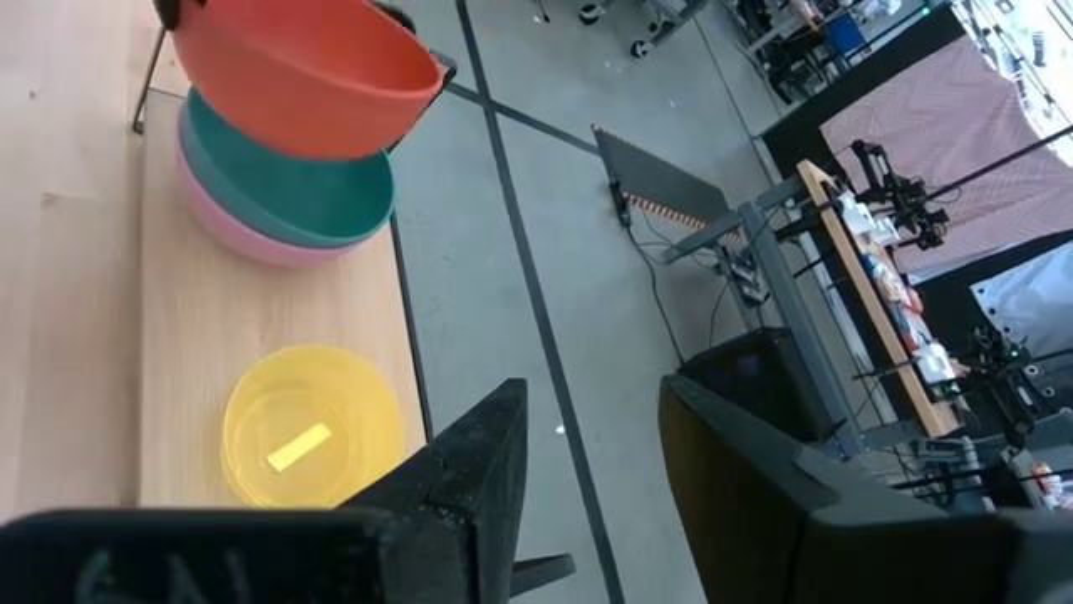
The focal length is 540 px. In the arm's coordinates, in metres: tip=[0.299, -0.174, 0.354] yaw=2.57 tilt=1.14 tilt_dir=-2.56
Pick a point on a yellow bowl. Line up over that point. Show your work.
Yellow bowl: at (311, 447)
Spot straight below the gripper: (170, 592)
Error right in the picture ≈ 0.046 m
Error up in the picture ≈ 0.091 m
Picture right, in the arm's axes = (cos(yaw), sin(yaw)) = (cos(2.57), sin(2.57)) = (-0.841, 0.541)
Picture up, in the arm's axes = (-sin(yaw), cos(yaw)) = (-0.541, -0.841)
Move = error right · picture right + error up · picture up = 0.046 · (-0.841, 0.541) + 0.091 · (-0.541, -0.841) = (-0.088, -0.052) m
Goal = tip + move = (0.299, -0.174) + (-0.088, -0.052) = (0.211, -0.226) m
Distance to move = √((-0.088)² + (-0.052)²) = 0.102 m
Lined up already (within 0.02 m)? 0.102 ≥ 0.02, so no
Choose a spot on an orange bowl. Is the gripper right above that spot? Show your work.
Orange bowl: at (259, 51)
Spot straight below the gripper: (170, 592)
Error right in the picture ≈ -0.085 m, after correcting for the viewing angle (in raw pixels, the point is right of the landing spot)
Error up in the picture ≈ 0.197 m
Picture right, in the arm's axes = (cos(yaw), sin(yaw)) = (cos(2.57), sin(2.57)) = (-0.841, 0.541)
Picture up, in the arm's axes = (-sin(yaw), cos(yaw)) = (-0.541, -0.841)
Move = error right · picture right + error up · picture up = -0.085 · (-0.841, 0.541) + 0.197 · (-0.541, -0.841) = (-0.035, -0.212) m
Goal = tip + move = (0.299, -0.174) + (-0.035, -0.212) = (0.264, -0.386) m
Distance to move = √((-0.035)² + (-0.212)²) = 0.215 m
Lined up (within 0.02 m)? 0.215 ≥ 0.02, so no
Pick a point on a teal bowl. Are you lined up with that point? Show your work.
Teal bowl: at (314, 203)
Spot straight below the gripper: (170, 592)
Error right in the picture ≈ -0.012 m, after correcting for the viewing angle (in raw pixels, the point is right of the landing spot)
Error up in the picture ≈ 0.268 m
Picture right, in the arm's axes = (cos(yaw), sin(yaw)) = (cos(2.57), sin(2.57)) = (-0.841, 0.541)
Picture up, in the arm's axes = (-sin(yaw), cos(yaw)) = (-0.541, -0.841)
Move = error right · picture right + error up · picture up = -0.012 · (-0.841, 0.541) + 0.268 · (-0.541, -0.841) = (-0.135, -0.232) m
Goal = tip + move = (0.299, -0.174) + (-0.135, -0.232) = (0.164, -0.406) m
Distance to move = √((-0.135)² + (-0.232)²) = 0.268 m
Lined up (within 0.02 m)? 0.268 ≥ 0.02, so no
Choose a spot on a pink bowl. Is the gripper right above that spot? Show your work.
Pink bowl: at (292, 257)
Spot straight below the gripper: (170, 592)
Error right in the picture ≈ -0.016 m, after correcting for the viewing angle (in raw pixels, the point is right of the landing spot)
Error up in the picture ≈ 0.197 m
Picture right, in the arm's axes = (cos(yaw), sin(yaw)) = (cos(2.57), sin(2.57)) = (-0.841, 0.541)
Picture up, in the arm's axes = (-sin(yaw), cos(yaw)) = (-0.541, -0.841)
Move = error right · picture right + error up · picture up = -0.016 · (-0.841, 0.541) + 0.197 · (-0.541, -0.841) = (-0.093, -0.174) m
Goal = tip + move = (0.299, -0.174) + (-0.093, -0.174) = (0.206, -0.348) m
Distance to move = √((-0.093)² + (-0.174)²) = 0.197 m
Lined up (within 0.02 m)? 0.197 ≥ 0.02, so no
